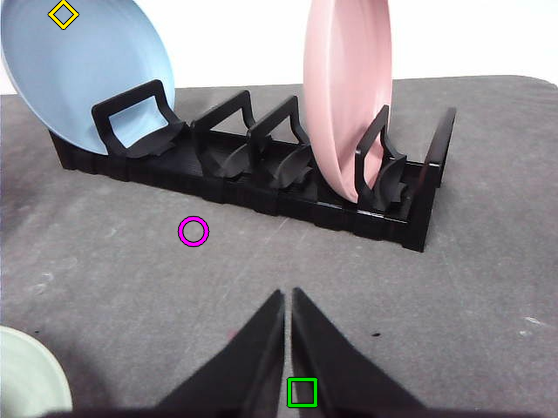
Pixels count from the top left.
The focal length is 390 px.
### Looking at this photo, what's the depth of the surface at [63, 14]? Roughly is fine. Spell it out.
four hundred fourteen millimetres

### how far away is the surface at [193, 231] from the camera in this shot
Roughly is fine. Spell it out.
three hundred fifty millimetres

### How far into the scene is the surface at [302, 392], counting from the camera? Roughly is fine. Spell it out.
ninety-four millimetres

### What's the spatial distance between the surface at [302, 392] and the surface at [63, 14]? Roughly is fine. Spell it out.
four hundred sixty-nine millimetres

